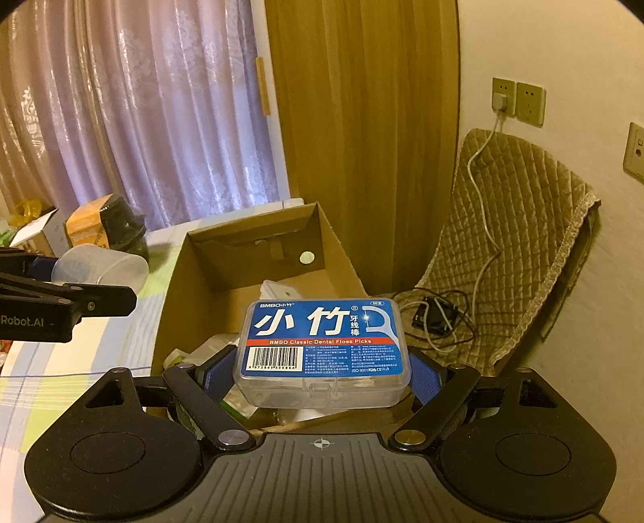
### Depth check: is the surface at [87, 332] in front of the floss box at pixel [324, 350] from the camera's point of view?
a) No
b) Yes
a

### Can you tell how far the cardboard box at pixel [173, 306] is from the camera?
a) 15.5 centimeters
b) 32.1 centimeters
b

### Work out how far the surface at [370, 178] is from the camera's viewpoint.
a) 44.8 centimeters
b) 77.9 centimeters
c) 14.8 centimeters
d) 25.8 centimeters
b

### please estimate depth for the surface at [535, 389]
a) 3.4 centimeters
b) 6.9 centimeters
b

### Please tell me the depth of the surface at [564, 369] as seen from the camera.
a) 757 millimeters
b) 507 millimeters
b

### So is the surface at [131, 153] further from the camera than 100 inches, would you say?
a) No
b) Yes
a

